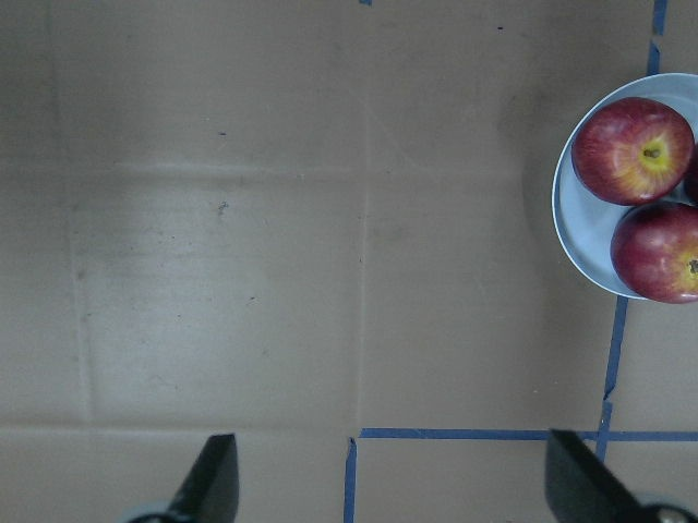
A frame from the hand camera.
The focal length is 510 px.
**Question:** Along the approach direction, how far is the apple at pixel <634, 147> past the fingertips?
**Answer:** 20.8 cm

**Question:** left or right to line up w/ the apple at pixel <634, 147>?
**Answer:** right

